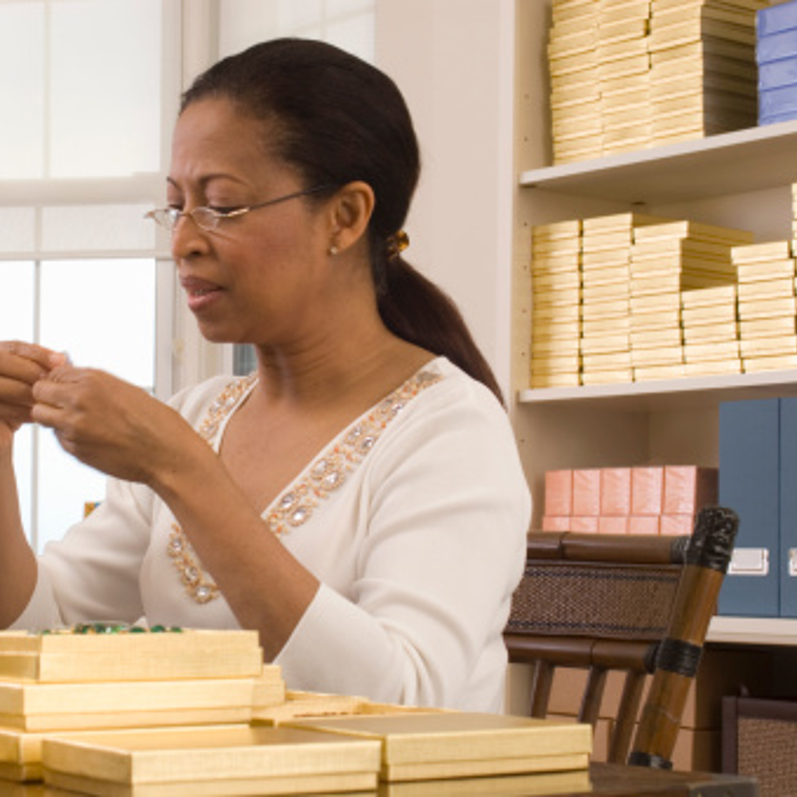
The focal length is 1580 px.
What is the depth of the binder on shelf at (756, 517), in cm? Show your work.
Edges: (748, 400), (748, 617)
True size: about 34.0 cm
Size in pixels = 617 - 400 = 217 px
Distance = focal length * true size / size in pixels = 1580 * 34.0 / 217 = 247.6 cm
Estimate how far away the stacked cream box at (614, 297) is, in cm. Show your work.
Edges: (621, 213), (593, 384)
True size: about 30.1 cm
Size in pixels = sqrt((621 - 593)^2 + (384 - 213)^2) = 173 px
Distance = focal length * true size / size in pixels = 1580 * 30.1 / 173 = 274.9 cm
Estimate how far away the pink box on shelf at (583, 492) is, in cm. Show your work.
Edges: (586, 469), (585, 516)
True size: about 8.3 cm
Size in pixels = sqrt((586 - 585)^2 + (516 - 469)^2) = 47 px
Distance = focal length * true size / size in pixels = 1580 * 8.3 / 47 = 279.0 cm
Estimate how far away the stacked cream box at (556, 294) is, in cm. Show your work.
Edges: (556, 222), (556, 386)
True size: about 29.4 cm
Size in pixels = 386 - 222 = 164 px
Distance = focal length * true size / size in pixels = 1580 * 29.4 / 164 = 283.2 cm
